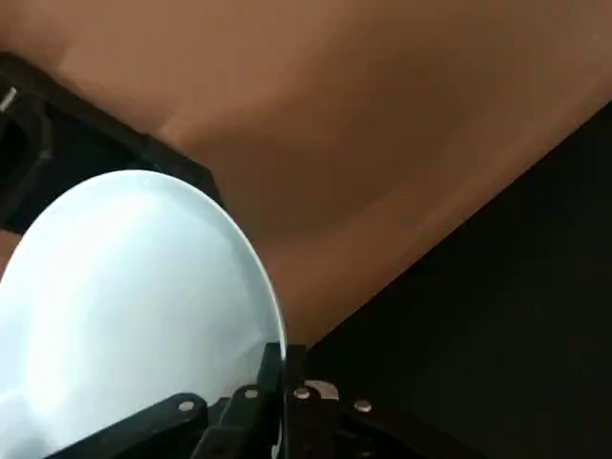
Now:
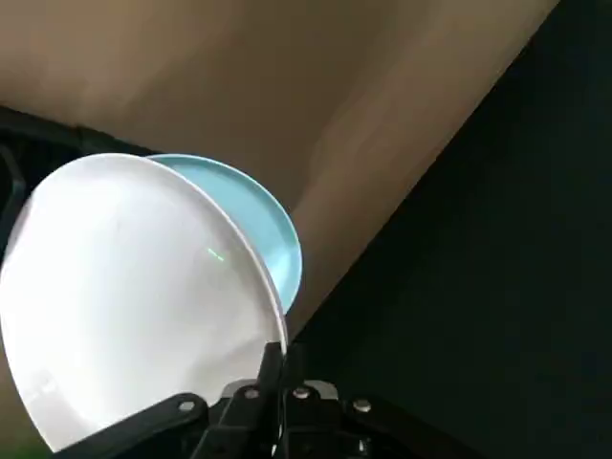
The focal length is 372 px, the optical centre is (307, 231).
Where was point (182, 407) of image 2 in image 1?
on the gripper
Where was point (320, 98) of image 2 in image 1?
[326, 114]
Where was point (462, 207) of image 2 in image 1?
[476, 288]
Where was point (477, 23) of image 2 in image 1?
[527, 83]
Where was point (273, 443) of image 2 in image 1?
on the gripper
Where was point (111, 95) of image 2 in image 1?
[58, 28]
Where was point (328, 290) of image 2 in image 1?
[307, 344]
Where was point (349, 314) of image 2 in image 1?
[323, 378]
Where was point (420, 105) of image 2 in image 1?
[446, 159]
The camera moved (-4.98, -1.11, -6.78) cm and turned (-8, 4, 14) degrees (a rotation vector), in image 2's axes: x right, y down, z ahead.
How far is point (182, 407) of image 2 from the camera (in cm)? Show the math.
Match in image 1: it moves with the camera, so can't triangulate
Depth by eye ≈ 10.0 cm
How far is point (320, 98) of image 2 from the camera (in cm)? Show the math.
Match in image 1: (326, 114)
Lens distortion: small
With the camera's turn undone = (326, 114) rotated by (8, -4, -14) degrees = (263, 56)
Shift in x = 263 - 320 = -57 px
Pixels from centre = 263 - 307 = -44 px
Depth = (focal length × move right - pixels from centre × move ahead) / shift = (372 × (-4.98) - (-44) × (-6.78)) / (-57) = (-1852.56 - 298.32) / (-57) = -2150.88 / (-57) = 37.7 cm
